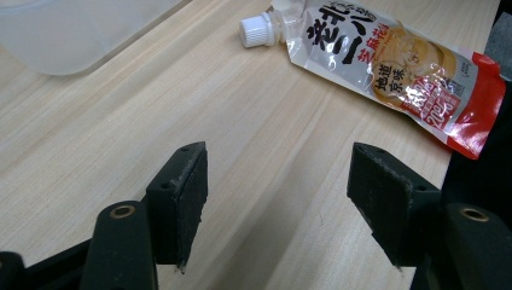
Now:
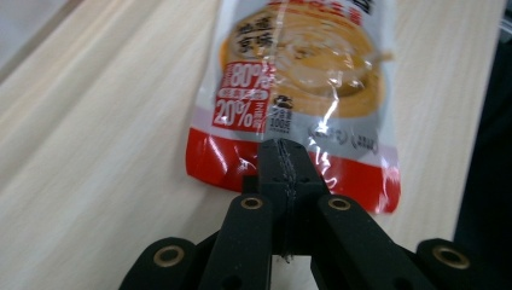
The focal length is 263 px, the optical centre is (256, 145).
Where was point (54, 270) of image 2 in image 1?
[168, 141]
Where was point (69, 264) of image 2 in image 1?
[177, 139]
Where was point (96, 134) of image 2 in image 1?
[201, 68]
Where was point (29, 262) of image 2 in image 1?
[153, 133]
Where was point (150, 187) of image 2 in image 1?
[233, 104]
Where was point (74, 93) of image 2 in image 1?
[189, 44]
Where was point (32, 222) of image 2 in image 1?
[156, 111]
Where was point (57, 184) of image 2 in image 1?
[174, 92]
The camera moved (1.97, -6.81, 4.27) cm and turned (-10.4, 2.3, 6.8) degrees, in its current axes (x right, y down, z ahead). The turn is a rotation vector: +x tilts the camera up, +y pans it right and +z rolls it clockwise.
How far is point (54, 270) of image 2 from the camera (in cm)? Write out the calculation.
Same point in image 1: (168, 141)
Lens distortion: small
With the camera's turn undone = (168, 141) rotated by (10.4, -2.3, -6.8) degrees = (152, 104)
Shift in y = 104 − 270 = -166 px
Pixels from centre = 104 − 145 = -41 px
Depth = (focal length × move down − pixels from centre × move ahead) / shift = (263 × (-6.81) − (-41) × 4.27) / (-166) = (-1791.03 − (-175.07)) / (-166) = -1615.96 / (-166) = 9.7 cm
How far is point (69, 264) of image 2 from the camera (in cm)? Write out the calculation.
Same point in image 1: (177, 139)
Lens distortion: small
With the camera's turn undone = (177, 139) rotated by (10.4, -2.3, -6.8) degrees = (161, 101)
Shift in y = 101 − 264 = -163 px
Pixels from centre = 101 − 145 = -44 px
Depth = (focal length × move down − pixels from centre × move ahead) / shift = (263 × (-6.81) − (-44) × 4.27) / (-163) = (-1791.03 − (-187.88)) / (-163) = -1603.15 / (-163) = 9.8 cm
